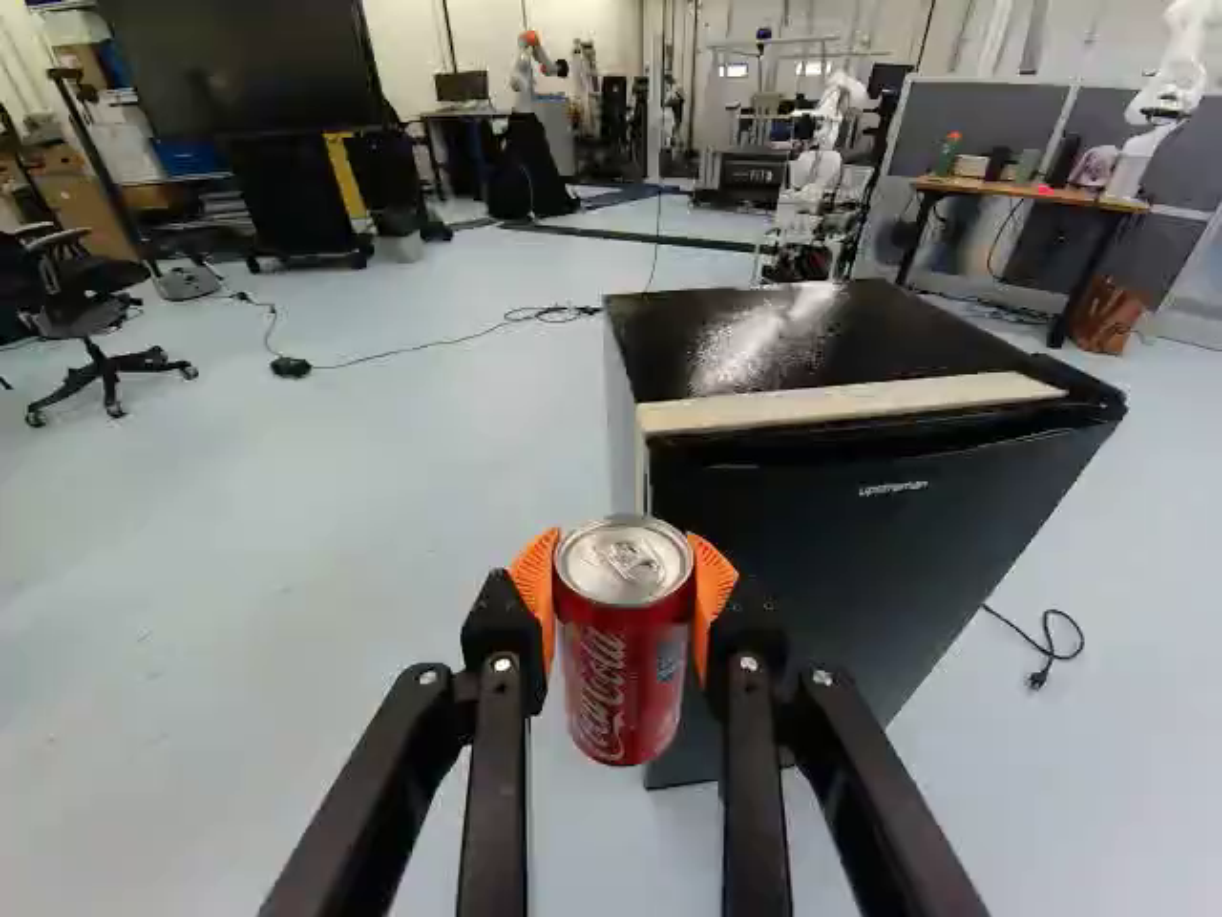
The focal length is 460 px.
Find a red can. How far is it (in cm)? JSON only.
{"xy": [625, 583], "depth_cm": 16.3}
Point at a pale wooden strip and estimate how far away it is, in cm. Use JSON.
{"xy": [909, 396], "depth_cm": 44.8}
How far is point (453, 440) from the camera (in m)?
1.78
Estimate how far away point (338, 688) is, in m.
1.01
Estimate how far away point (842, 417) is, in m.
0.43
